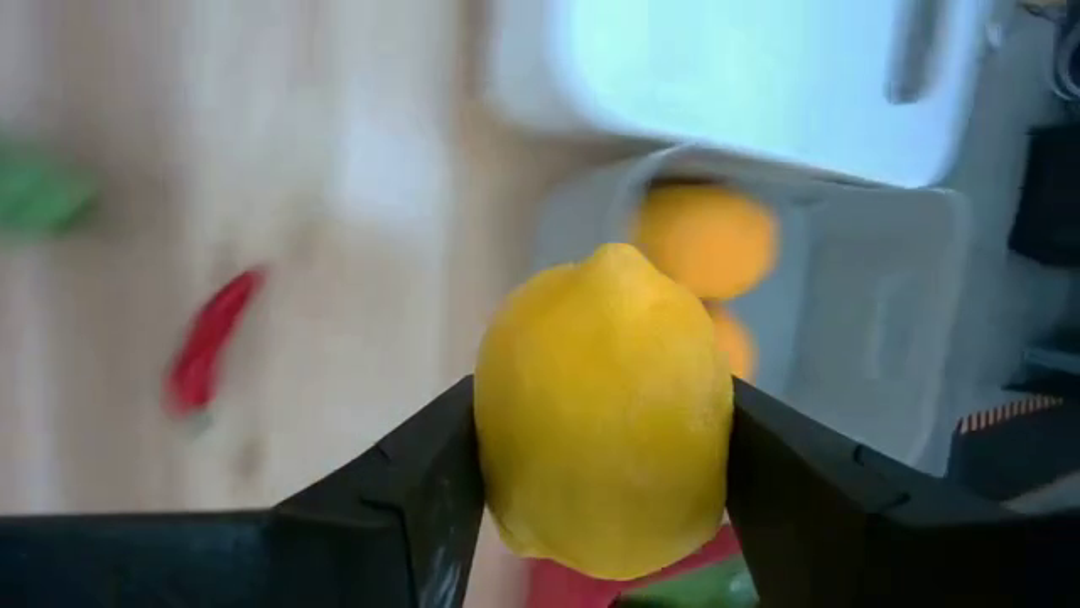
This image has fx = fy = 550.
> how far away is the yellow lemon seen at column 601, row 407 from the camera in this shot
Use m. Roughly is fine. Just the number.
0.08
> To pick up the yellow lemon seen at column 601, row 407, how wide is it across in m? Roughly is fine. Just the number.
0.04
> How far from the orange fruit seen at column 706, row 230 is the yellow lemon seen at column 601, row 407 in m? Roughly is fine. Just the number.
0.16
